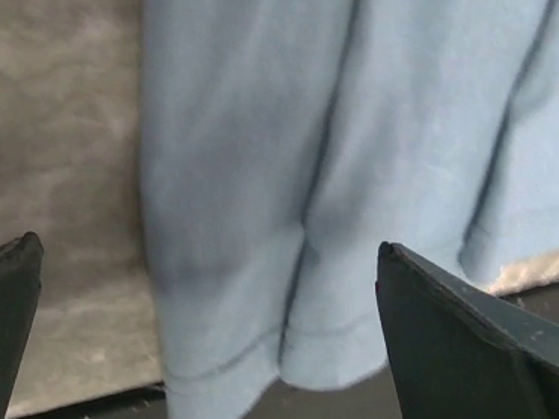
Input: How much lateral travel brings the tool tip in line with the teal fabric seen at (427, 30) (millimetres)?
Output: right by 67
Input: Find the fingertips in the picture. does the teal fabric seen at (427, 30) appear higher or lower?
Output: higher
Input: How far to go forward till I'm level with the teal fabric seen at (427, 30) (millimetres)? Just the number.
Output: 71
